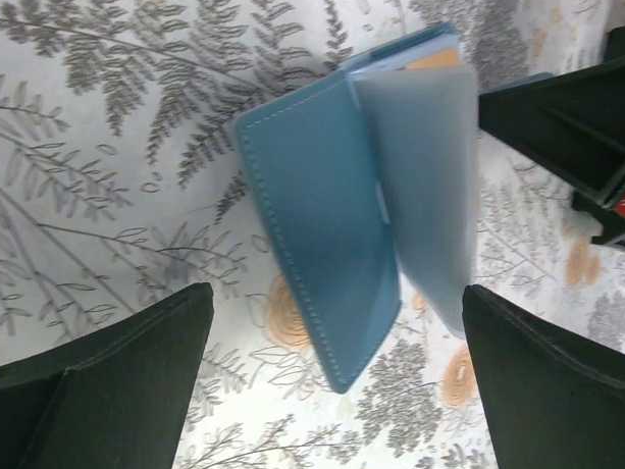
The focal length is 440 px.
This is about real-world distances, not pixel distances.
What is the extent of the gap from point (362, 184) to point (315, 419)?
0.377ft

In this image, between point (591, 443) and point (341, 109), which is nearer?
point (591, 443)

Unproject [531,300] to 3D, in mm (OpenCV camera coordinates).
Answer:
(167, 50, 321)

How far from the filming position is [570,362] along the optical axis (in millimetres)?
79

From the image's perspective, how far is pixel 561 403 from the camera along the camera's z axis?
0.08 m

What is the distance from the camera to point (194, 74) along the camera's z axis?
0.15m

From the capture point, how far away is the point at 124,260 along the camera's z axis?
14.4cm

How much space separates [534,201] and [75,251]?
0.925ft

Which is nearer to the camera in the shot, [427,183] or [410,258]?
[427,183]

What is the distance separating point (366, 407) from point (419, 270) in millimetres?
92

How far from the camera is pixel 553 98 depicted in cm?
19.7

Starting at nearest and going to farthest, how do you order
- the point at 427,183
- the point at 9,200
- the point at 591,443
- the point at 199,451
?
1. the point at 591,443
2. the point at 9,200
3. the point at 427,183
4. the point at 199,451

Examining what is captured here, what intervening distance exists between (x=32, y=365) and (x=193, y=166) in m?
0.08

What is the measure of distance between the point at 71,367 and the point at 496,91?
20.9 centimetres

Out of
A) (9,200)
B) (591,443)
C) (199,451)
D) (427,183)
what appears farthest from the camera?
(199,451)

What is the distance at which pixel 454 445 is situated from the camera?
0.29m

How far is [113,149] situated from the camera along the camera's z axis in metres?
0.14

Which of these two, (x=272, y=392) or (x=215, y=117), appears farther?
(x=272, y=392)

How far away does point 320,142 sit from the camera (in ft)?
0.48

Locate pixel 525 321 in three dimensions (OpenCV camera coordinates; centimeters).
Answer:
(5.3, 2.2, 10.4)

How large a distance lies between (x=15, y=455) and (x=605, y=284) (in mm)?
486

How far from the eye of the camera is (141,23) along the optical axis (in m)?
0.14

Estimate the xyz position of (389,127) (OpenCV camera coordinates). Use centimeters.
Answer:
(2.8, -3.8, 15.4)
